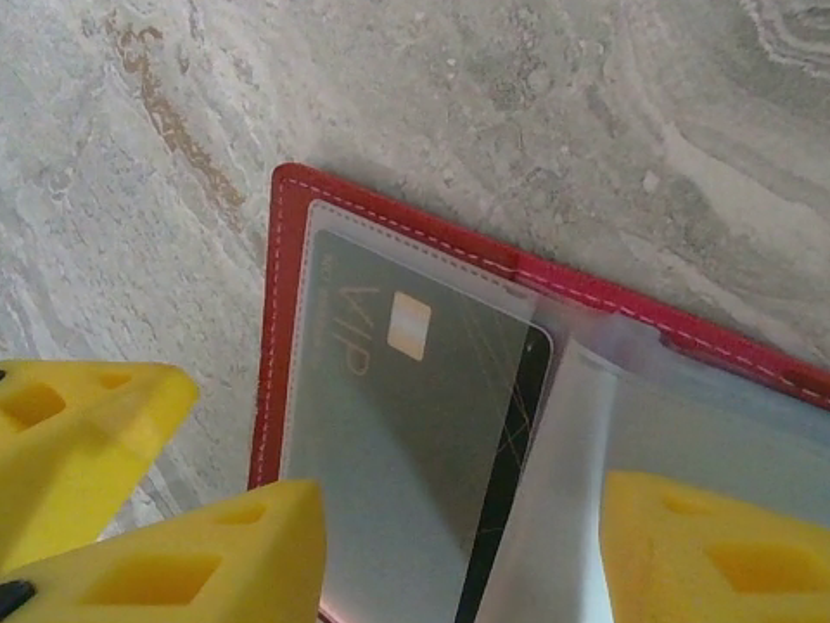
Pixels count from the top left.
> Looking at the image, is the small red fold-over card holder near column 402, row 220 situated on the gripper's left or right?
Looks like left.
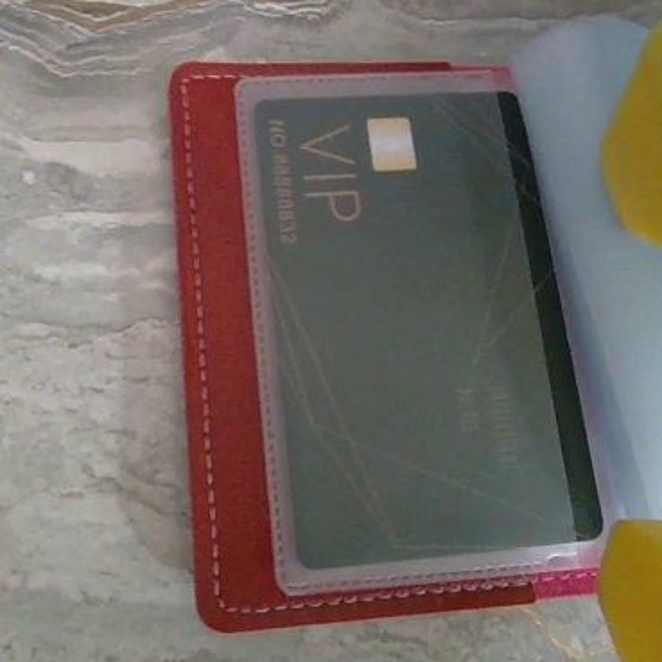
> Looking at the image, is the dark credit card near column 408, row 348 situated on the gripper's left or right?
Looks like right.
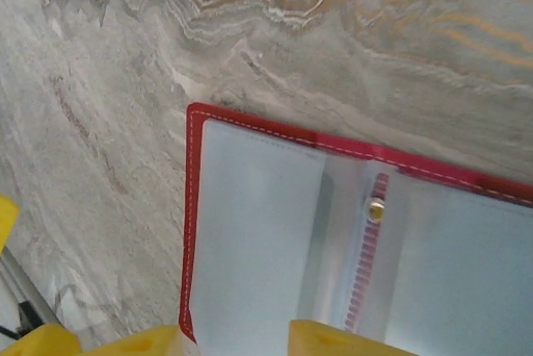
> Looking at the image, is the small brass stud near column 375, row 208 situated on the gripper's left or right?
Looks like right.
